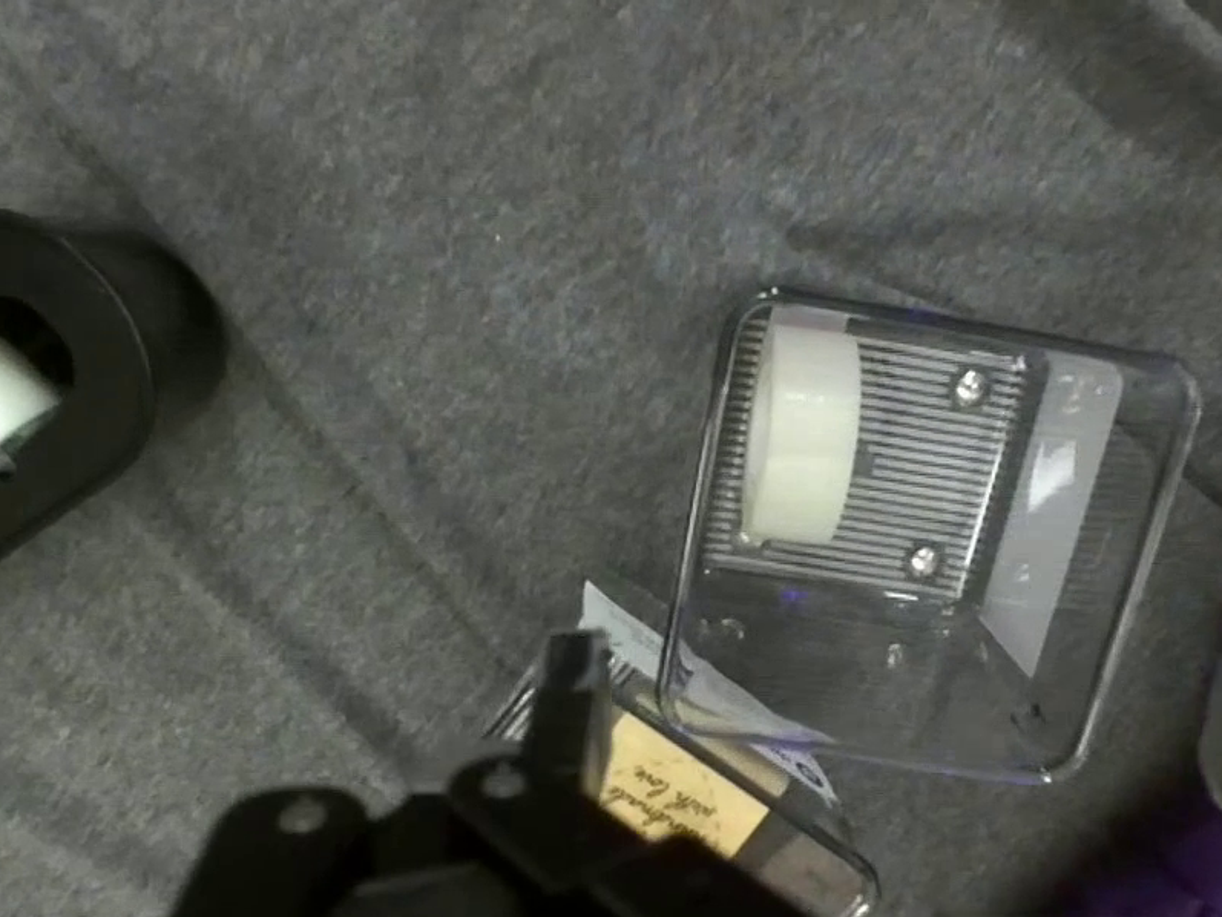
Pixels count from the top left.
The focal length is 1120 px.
Give me the longest visible dimension of the whitish tape roll near 802,446. Tell me briefly. About 5.0 centimetres, I think.
the whitish tape roll near 802,446 how wide
Tell me briefly. Close to 2.6 centimetres.
Guess how far the whitish tape roll near 802,446 is from the lens. Tell me briefly. Somewhere near 25.9 centimetres.
